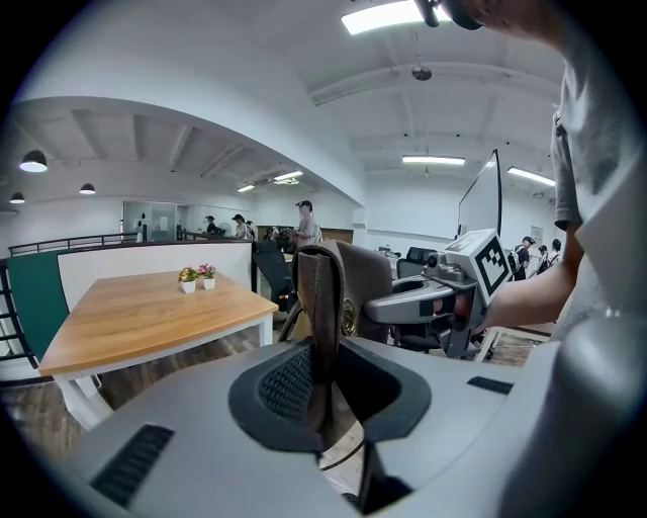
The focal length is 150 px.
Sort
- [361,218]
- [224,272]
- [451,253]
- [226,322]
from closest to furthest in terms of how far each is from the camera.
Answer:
[451,253]
[226,322]
[224,272]
[361,218]

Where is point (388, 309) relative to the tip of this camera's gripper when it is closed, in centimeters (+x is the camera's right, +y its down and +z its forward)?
(6.1, 0.0, 4.0)

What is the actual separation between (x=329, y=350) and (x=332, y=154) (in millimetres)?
3450

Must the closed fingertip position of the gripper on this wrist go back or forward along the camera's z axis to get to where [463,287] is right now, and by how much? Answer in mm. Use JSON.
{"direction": "forward", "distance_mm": 27}

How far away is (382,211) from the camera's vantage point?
4171mm

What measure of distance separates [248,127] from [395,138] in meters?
3.063

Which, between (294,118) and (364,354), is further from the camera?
(294,118)

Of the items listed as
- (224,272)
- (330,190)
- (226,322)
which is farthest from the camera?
(330,190)

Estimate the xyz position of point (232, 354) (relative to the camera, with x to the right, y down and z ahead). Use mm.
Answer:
(-894, 939, 1219)

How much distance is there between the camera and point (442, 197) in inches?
129.52

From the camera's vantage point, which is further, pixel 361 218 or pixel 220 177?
pixel 220 177

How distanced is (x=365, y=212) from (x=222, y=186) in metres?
6.213

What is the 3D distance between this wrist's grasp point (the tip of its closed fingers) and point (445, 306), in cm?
14.1

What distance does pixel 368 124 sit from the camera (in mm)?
2507

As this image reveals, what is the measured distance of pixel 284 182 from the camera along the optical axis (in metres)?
4.785

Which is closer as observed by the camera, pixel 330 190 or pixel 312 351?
pixel 312 351

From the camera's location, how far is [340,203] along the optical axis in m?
4.921

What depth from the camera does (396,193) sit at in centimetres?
391.3

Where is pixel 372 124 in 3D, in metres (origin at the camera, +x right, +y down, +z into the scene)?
(1.022, -2.790, 2.485)

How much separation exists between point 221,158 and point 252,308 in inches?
225.37

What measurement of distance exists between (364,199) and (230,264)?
406.5cm

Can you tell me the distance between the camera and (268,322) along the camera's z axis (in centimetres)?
75.4

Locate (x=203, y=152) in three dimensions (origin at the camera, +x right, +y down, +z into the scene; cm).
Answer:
(-388.1, -346.8, 358.0)

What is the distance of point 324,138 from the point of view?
2460 mm

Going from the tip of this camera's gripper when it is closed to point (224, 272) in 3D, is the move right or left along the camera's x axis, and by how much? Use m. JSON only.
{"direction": "left", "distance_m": 1.050}

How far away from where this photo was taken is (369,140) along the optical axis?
3004 millimetres

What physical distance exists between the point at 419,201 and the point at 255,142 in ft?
13.261
